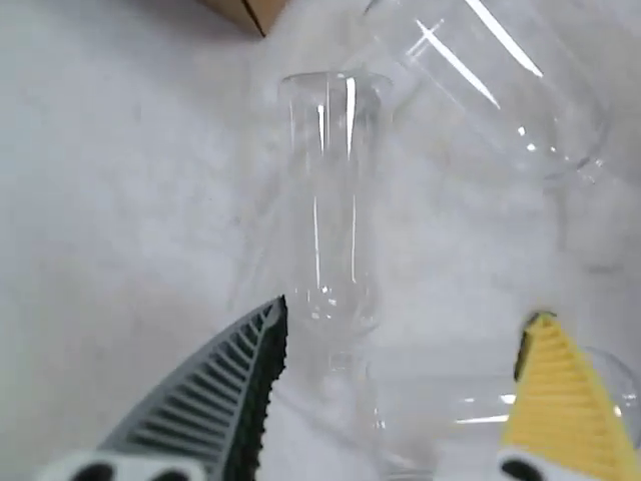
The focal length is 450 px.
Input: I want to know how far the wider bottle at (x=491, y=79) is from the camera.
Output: Approximately 20.0cm
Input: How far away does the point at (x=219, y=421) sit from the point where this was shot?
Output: Approximately 8.5cm
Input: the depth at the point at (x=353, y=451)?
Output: Approximately 19.4cm
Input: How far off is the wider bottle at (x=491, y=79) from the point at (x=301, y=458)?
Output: Approximately 18.5cm
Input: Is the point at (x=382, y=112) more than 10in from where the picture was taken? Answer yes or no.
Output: No
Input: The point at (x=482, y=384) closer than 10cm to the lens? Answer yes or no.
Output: No
